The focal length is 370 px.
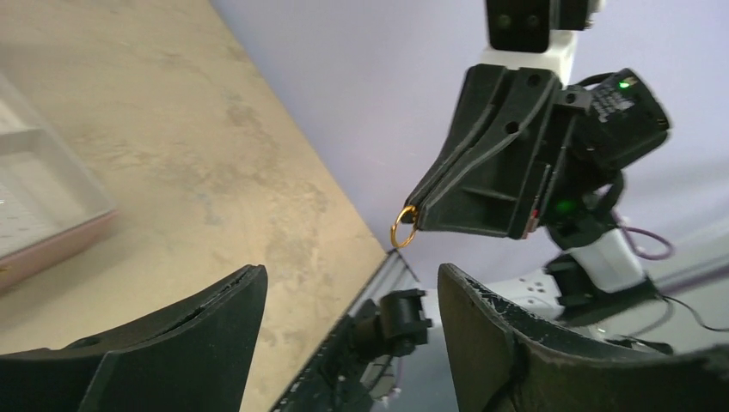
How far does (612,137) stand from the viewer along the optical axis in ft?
0.880

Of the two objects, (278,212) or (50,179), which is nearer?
(50,179)

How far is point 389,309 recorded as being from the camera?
550 millimetres

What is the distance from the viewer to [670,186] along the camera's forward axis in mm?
680

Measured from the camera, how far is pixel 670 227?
0.708 meters

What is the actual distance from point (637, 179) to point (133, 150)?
84.8 centimetres

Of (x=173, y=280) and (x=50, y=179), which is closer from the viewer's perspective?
(x=50, y=179)

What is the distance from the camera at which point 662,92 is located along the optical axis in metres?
0.628

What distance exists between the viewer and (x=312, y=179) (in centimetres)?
77.8

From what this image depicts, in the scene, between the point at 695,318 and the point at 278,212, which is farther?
the point at 695,318

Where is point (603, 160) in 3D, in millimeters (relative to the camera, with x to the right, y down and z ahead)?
(177, -37, 277)

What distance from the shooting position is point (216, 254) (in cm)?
51.1

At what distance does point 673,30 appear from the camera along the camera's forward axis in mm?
594

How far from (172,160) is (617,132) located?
0.535m

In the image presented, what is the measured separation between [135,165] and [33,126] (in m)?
0.147

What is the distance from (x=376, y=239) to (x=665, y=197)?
1.905ft

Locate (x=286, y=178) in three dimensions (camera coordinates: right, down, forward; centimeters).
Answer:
(-16.1, -6.1, 71.5)
